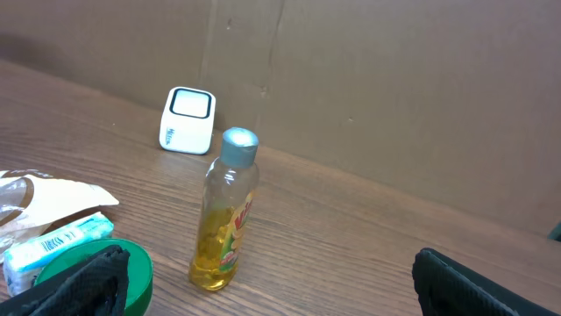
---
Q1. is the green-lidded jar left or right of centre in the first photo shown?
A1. left

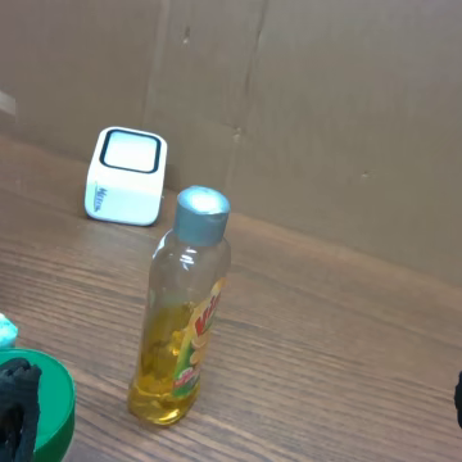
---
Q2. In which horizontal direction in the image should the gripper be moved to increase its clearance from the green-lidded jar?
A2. right

